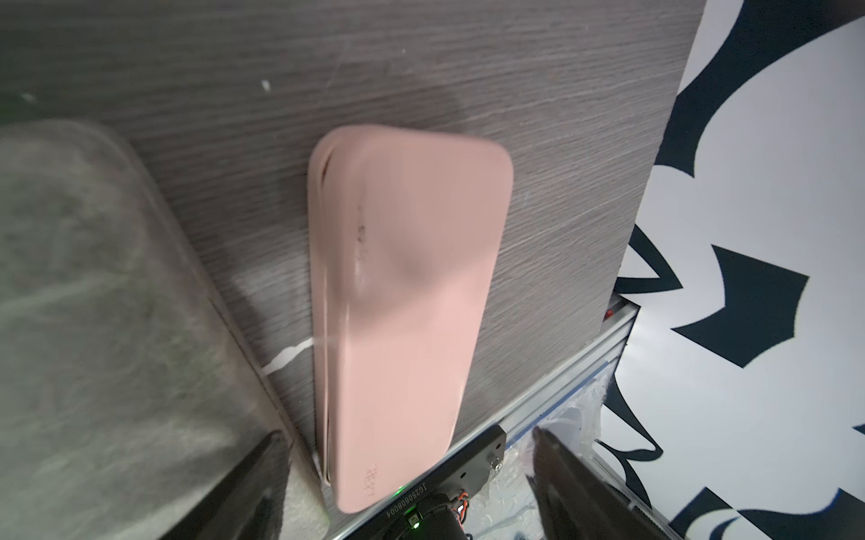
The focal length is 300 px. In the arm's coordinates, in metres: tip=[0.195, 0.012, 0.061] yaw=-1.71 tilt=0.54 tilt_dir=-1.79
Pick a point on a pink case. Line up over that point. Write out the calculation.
Pink case: at (410, 194)
Going straight down, the gripper lands at: (393, 394)
Offset right in the image ≈ 0.007 m
Offset up in the image ≈ 0.069 m
Image right, in the arm's axes = (cos(yaw), sin(yaw)) = (cos(-1.71), sin(-1.71)) = (-0.139, -0.990)
Image up, in the arm's axes = (-sin(yaw), cos(yaw)) = (0.990, -0.139)
Move = offset right * image right + offset up * image up = 0.007 * (-0.139, -0.990) + 0.069 * (0.990, -0.139) = (0.067, -0.017) m
Target = tip + move = (0.195, 0.012) + (0.067, -0.017) = (0.262, -0.005) m
Length of the move = sqrt(0.067^2 + (-0.017)^2) = 0.069 m
Lined up to begin with (within 0.02 m)? 0.069 >= 0.02, so no
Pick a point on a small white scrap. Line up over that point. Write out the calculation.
Small white scrap: at (286, 355)
Going straight down, the gripper lands at: (393, 394)
Offset right in the image ≈ -0.030 m
Offset up in the image ≈ 0.006 m
Image right, in the arm's axes = (cos(yaw), sin(yaw)) = (cos(-1.71), sin(-1.71)) = (-0.139, -0.990)
Image up, in the arm's axes = (-sin(yaw), cos(yaw)) = (0.990, -0.139)
Move = offset right * image right + offset up * image up = -0.030 * (-0.139, -0.990) + 0.006 * (0.990, -0.139) = (0.010, 0.029) m
Target = tip + move = (0.195, 0.012) + (0.010, 0.029) = (0.205, 0.041) m
Length of the move = sqrt(0.010^2 + 0.029^2) = 0.031 m
Lined up to begin with (within 0.02 m)? 0.031 >= 0.02, so no
